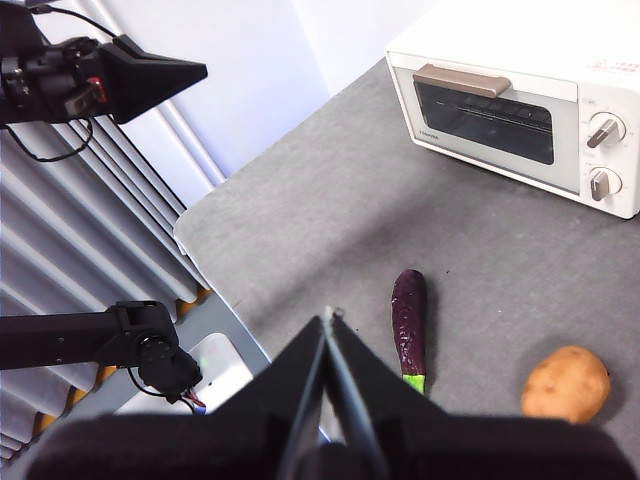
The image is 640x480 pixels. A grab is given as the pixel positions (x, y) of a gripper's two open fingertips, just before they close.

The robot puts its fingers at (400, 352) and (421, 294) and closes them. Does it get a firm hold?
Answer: No

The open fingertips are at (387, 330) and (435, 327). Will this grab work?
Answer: Yes

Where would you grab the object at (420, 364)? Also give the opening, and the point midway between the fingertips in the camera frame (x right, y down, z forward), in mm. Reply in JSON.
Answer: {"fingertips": [[388, 328], [435, 325]], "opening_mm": 59, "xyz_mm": [104, 110, 560]}

